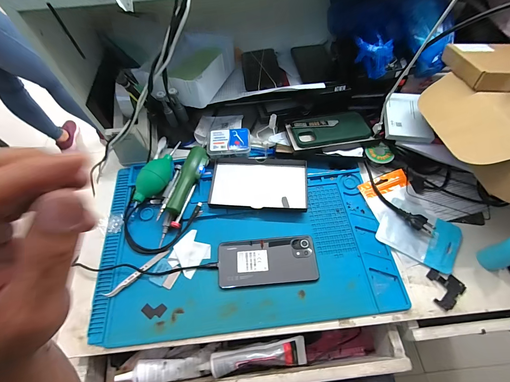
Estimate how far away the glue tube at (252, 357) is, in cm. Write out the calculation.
Edges: (209, 365), (305, 350)
Actual span across the line of sight ≈ 14.8 cm
Span in pixels = sqrt((305 - 209)^2 + (365 - 350)^2) = 97 px
Focal length ≈ 250 px
Depth = focal length * actual span / span in pixels = 250 * 14.8 / 97 = 38.1 cm
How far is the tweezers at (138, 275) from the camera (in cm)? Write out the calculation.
Edges: (107, 297), (168, 250)
Actual span across the line of sight ≈ 12.4 cm
Span in pixels = sqrt((168 - 107)^2 + (297 - 250)^2) = 77 px
Depth = focal length * actual span / span in pixels = 250 * 12.4 / 77 = 40.3 cm
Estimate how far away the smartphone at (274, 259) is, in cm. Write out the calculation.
Edges: (217, 266), (315, 257)
Actual span across the line of sight ≈ 16.1 cm
Span in pixels = sqrt((315 - 217)^2 + (266 - 257)^2) = 98 px
Depth = focal length * actual span / span in pixels = 250 * 16.1 / 98 = 41.1 cm
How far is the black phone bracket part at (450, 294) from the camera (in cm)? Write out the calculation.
Edges: (428, 271), (461, 295)
Actual span across the line of sight ≈ 6.2 cm
Span in pixels = sqrt((461 - 428)^2 + (295 - 271)^2) = 41 px
Depth = focal length * actual span / span in pixels = 250 * 6.2 / 41 = 37.8 cm
